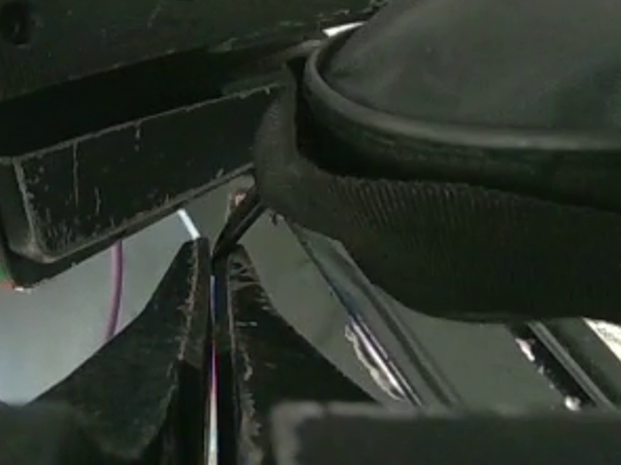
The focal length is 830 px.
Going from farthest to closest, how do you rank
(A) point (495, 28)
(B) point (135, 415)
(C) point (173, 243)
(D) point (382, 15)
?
(C) point (173, 243) → (D) point (382, 15) → (A) point (495, 28) → (B) point (135, 415)

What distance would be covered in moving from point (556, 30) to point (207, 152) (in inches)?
2.97

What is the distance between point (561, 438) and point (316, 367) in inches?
2.25

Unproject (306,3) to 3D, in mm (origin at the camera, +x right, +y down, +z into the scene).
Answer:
(-1, -43, 153)

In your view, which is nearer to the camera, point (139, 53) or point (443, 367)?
point (139, 53)

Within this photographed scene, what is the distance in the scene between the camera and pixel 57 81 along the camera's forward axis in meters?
0.139

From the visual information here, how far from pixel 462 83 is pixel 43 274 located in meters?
0.090

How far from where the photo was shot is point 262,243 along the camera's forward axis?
0.445 metres

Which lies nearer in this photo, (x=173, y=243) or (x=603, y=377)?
(x=603, y=377)

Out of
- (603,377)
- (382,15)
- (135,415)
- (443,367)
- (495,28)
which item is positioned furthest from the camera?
(443,367)

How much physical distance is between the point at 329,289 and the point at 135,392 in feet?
1.087

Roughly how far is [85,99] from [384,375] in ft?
0.854

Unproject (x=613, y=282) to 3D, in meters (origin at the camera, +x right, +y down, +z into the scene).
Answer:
(0.032, 0.005, 0.093)

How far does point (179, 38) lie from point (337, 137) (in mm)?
50

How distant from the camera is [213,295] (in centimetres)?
11.6

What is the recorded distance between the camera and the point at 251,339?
9.8 cm

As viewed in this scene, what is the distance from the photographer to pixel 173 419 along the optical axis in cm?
7.3

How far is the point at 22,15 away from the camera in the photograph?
135 millimetres

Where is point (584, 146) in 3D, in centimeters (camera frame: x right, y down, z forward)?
(2.8, -0.9, 8.8)

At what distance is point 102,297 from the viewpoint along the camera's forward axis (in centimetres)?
56.3

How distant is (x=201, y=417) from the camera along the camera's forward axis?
7.5cm

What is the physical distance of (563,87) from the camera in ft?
0.317

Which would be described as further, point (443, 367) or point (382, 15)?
point (443, 367)
